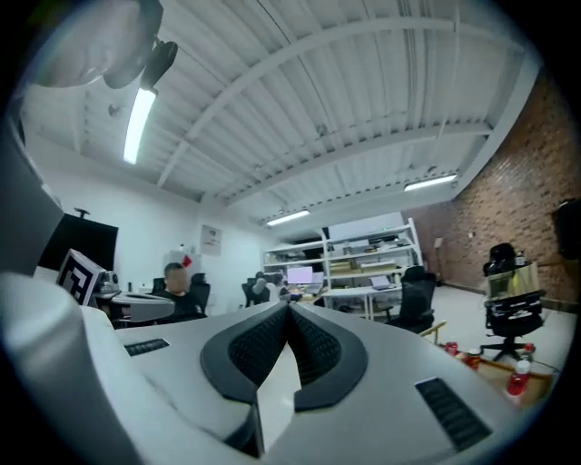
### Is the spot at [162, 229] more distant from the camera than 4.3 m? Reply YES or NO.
NO

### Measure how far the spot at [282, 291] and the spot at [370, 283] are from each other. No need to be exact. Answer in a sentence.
I get 2.3 m.

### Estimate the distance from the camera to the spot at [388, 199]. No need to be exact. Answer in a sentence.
It's roughly 4.1 m from the lens.

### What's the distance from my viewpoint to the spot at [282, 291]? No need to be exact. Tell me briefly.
Roughly 2.7 m from the viewpoint.

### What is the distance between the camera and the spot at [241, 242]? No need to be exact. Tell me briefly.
4.4 m from the camera.

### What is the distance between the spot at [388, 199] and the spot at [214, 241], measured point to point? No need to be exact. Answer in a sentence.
I'd say 5.8 m.

